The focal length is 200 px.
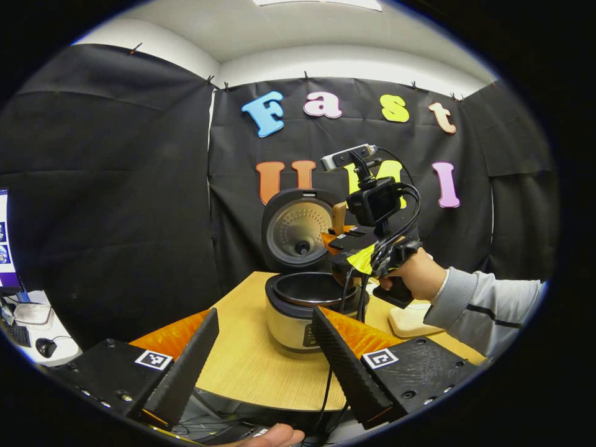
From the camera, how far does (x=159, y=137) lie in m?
0.678

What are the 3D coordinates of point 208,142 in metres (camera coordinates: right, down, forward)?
(-0.496, -0.538, 0.972)

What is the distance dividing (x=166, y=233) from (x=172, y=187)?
0.253m

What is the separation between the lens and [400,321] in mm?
412

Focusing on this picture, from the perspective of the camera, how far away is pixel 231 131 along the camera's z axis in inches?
38.86

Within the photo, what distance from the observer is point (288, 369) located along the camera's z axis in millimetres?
296

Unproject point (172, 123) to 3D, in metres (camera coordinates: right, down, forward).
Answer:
(-0.598, -0.581, 0.723)

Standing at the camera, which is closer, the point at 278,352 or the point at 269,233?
the point at 278,352

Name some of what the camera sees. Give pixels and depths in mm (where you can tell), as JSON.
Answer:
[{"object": "rice cooker", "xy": [303, 313], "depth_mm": 336}, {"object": "spoon", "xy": [339, 218]}, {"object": "counter", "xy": [254, 365], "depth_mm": 299}]

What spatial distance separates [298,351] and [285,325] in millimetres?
93

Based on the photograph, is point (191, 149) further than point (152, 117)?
Yes

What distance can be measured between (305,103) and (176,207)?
950mm

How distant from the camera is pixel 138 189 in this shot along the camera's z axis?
2.054 ft

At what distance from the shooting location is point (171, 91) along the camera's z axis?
0.647 metres

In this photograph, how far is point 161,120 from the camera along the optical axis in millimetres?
656

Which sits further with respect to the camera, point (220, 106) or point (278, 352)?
point (220, 106)

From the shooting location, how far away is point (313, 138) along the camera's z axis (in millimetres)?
971

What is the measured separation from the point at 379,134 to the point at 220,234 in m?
1.095
